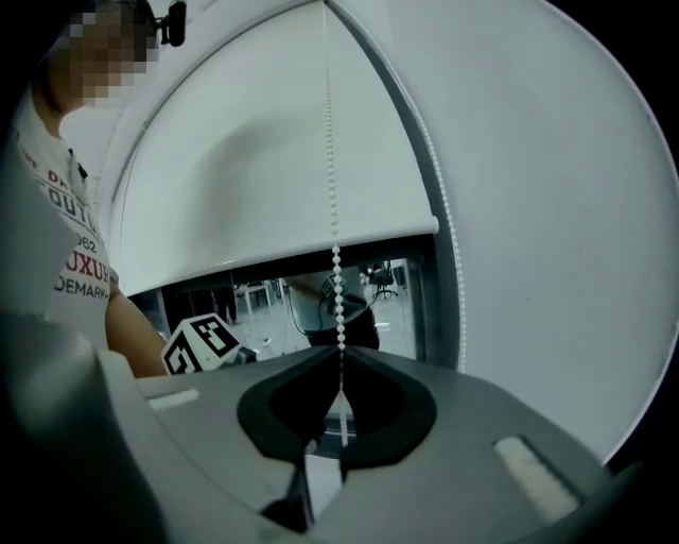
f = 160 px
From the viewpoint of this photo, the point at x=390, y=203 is 9.8 in away.
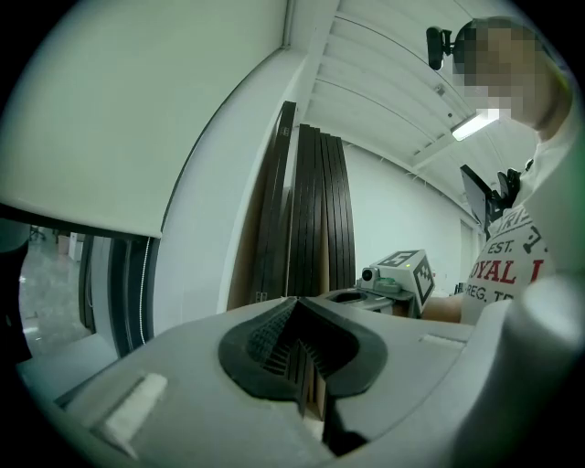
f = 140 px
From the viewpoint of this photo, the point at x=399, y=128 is 50.3 in away.
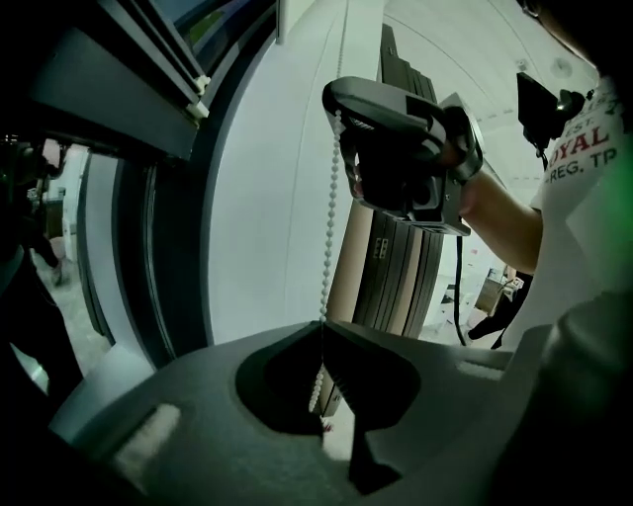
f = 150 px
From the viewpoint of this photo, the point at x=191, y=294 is 9.1 in away.
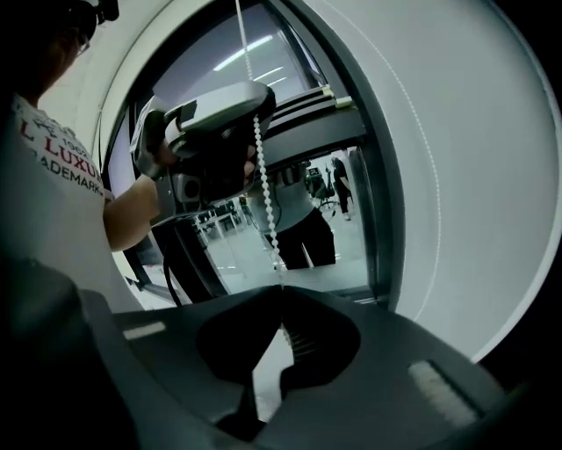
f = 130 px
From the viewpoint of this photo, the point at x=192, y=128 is 3.4 in away.
